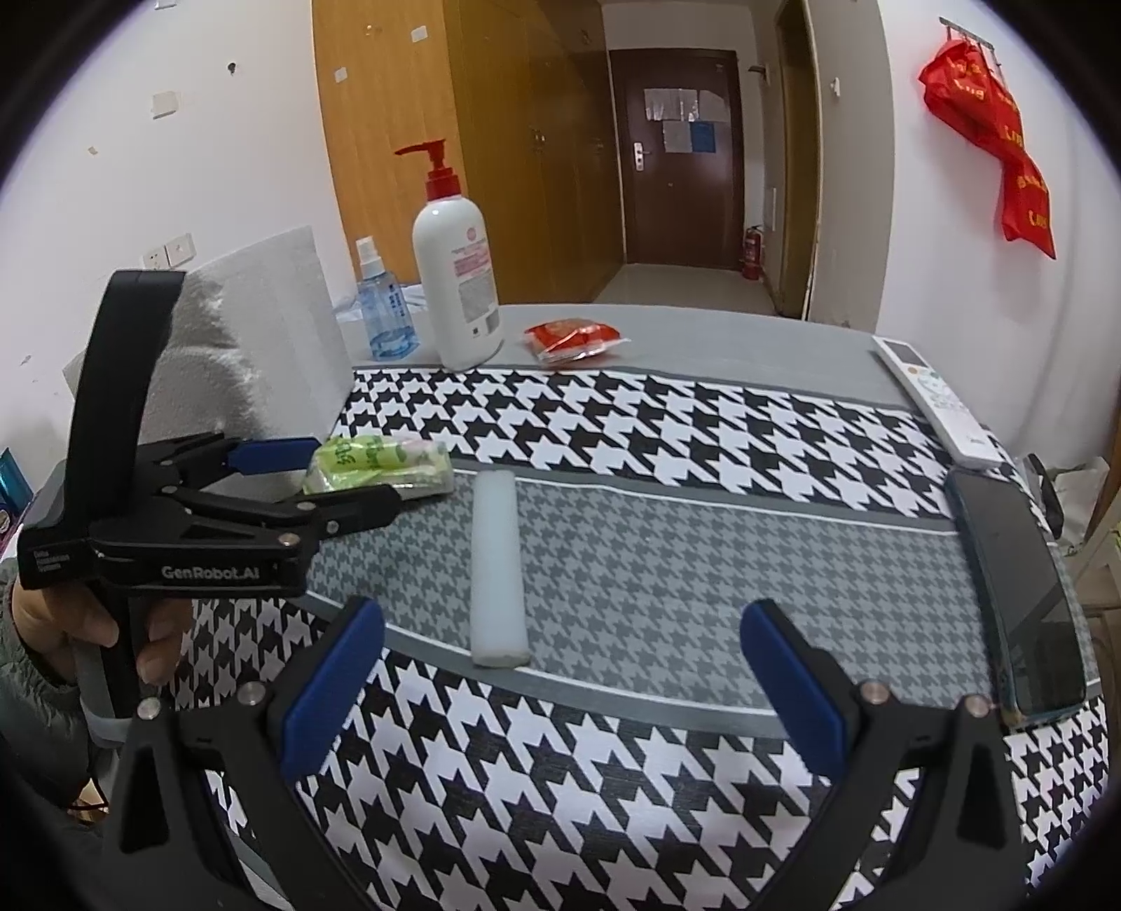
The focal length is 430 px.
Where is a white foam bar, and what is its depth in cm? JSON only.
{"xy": [499, 640], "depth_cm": 15.2}
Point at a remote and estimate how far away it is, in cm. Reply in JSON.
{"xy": [912, 368], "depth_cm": 26.5}
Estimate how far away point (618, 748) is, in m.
0.125
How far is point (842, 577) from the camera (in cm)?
16.2
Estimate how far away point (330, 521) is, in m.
0.142
